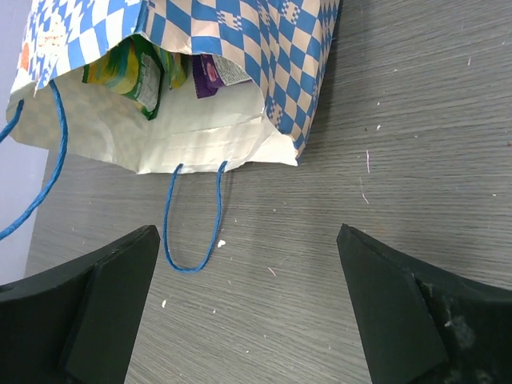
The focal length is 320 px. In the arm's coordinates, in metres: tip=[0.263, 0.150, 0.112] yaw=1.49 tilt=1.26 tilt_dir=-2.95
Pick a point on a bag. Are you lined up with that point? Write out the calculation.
Bag: pixel (264, 48)
Where the gripper would land if lowered straight down: (339, 250)
Offset right in the image ≈ 0.011 m (measured parallel to the ground, though from here the point appears left of the landing spot)
Offset up in the image ≈ 0.100 m
Image right, in the arm's axes = (cos(yaw), sin(yaw)) = (cos(1.49), sin(1.49)) = (0.081, 0.997)
Image up, in the arm's axes = (-sin(yaw), cos(yaw)) = (-0.997, 0.081)
Move = offset right × image right + offset up × image up = 0.011 × (0.081, 0.997) + 0.100 × (-0.997, 0.081) = (-0.099, 0.019) m
Target = tip + move = (0.263, 0.150) + (-0.099, 0.019) = (0.164, 0.169) m
Length of the move = √((-0.099)² + 0.019²) = 0.101 m
Lined up (within 0.02 m)? 0.101 ≥ 0.02, so no
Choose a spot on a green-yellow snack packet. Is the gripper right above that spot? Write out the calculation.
Green-yellow snack packet: pixel (136, 74)
Where the gripper would land if lowered straight down: (339, 250)
Offset right in the image ≈ -0.206 m
Offset up in the image ≈ 0.214 m
Image right, in the arm's axes = (cos(yaw), sin(yaw)) = (cos(1.49), sin(1.49)) = (0.081, 0.997)
Image up, in the arm's axes = (-sin(yaw), cos(yaw)) = (-0.997, 0.081)
Move = offset right × image right + offset up × image up = -0.206 × (0.081, 0.997) + 0.214 × (-0.997, 0.081) = (-0.230, -0.188) m
Target = tip + move = (0.263, 0.150) + (-0.230, -0.188) = (0.033, -0.038) m
Length of the move = √((-0.230)² + (-0.188)²) = 0.297 m
Lined up (within 0.02 m)? 0.297 ≥ 0.02, so no
